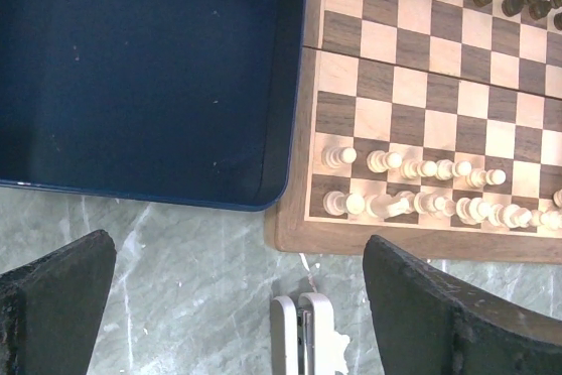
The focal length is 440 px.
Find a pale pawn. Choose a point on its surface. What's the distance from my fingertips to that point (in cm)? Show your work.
Where the fingertips would meet: pixel (236, 239), depth ≈ 14.9 cm
Pale pawn: pixel (342, 203), depth ≈ 29.0 cm
Ahead = object depth - fingertip depth = 29.0 - 14.9 = 14.1 cm
Right of the fingertips ≈ 6.5 cm
Down from the fingertips ≈ -0.7 cm
Distance = √(ahead² + right² + down²) = √(14.1² + 6.5² + (-0.7)²) = 15.5 cm
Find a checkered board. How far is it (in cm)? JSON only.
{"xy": [388, 24], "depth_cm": 32.7}
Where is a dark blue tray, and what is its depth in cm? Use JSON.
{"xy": [123, 82], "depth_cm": 29.0}
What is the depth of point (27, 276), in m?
0.100
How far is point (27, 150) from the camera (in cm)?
27.1
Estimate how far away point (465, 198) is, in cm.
34.4
